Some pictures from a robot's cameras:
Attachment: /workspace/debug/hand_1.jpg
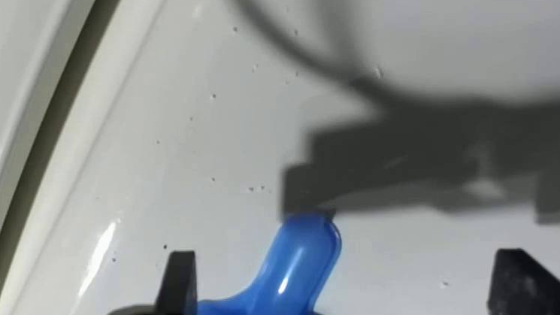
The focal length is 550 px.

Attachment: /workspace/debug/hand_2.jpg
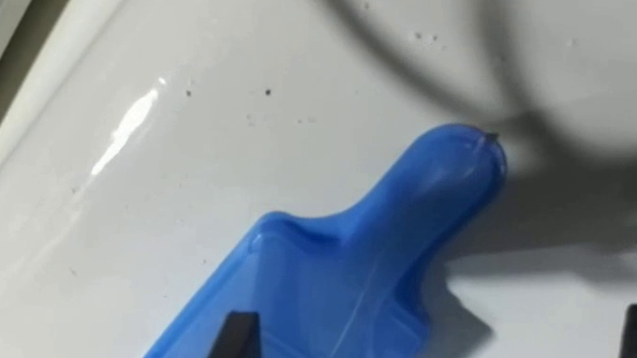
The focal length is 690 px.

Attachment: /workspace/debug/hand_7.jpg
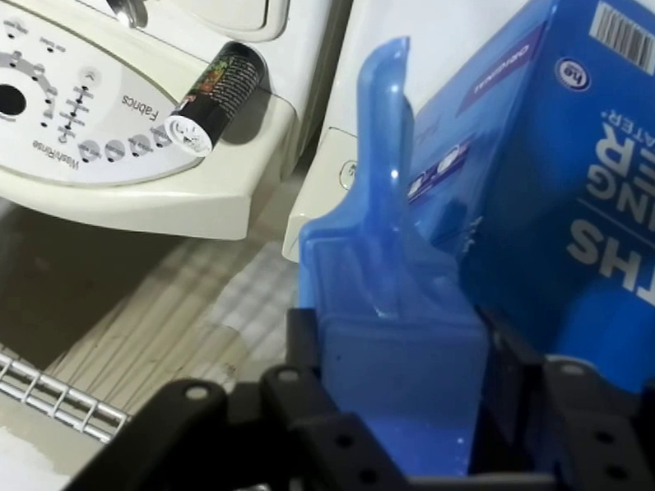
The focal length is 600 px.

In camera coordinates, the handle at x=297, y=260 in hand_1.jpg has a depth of 20.4 centimeters.
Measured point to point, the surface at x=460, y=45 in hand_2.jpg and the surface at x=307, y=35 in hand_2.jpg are 3.7 centimeters apart.
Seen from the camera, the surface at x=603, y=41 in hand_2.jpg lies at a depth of 16.8 centimeters.
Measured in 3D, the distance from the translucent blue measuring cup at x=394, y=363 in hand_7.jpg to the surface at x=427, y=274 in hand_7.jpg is 3.4 centimeters.
